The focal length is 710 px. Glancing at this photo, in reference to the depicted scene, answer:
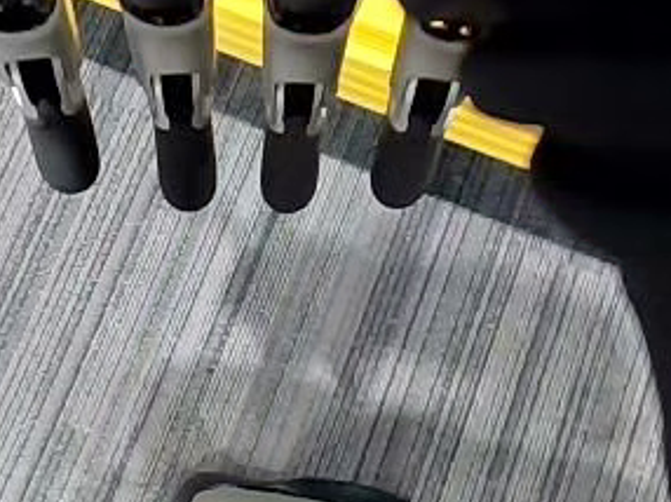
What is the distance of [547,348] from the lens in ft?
1.977

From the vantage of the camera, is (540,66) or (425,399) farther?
(425,399)

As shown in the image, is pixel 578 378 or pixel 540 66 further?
pixel 578 378

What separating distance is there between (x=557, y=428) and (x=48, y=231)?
0.452 m

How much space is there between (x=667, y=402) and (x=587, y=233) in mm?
39

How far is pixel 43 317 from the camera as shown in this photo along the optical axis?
0.567m

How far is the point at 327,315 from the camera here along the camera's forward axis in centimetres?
59.4

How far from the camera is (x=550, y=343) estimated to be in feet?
1.981

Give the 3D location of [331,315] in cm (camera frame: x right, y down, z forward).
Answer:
(-0.3, 5.4, 59.5)

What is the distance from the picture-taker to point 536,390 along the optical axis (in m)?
0.589

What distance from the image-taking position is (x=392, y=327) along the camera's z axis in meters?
0.596

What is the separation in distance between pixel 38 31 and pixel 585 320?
557 millimetres

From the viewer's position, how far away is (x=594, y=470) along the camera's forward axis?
0.570 metres

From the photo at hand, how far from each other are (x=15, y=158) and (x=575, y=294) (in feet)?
1.602

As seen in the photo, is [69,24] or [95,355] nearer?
[69,24]

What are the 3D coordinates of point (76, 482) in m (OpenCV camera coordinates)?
(-0.206, 0.182, 0.530)

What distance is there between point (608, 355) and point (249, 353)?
29.8 cm

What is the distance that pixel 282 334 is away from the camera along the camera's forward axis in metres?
0.585

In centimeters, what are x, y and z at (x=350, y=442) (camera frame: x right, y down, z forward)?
(1.3, 15.4, 55.9)

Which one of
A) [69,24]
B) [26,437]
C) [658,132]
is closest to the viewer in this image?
[658,132]

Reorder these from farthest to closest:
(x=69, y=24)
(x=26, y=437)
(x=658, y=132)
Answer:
1. (x=26, y=437)
2. (x=69, y=24)
3. (x=658, y=132)

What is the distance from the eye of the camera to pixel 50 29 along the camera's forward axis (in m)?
0.135

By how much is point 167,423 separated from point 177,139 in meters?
0.427
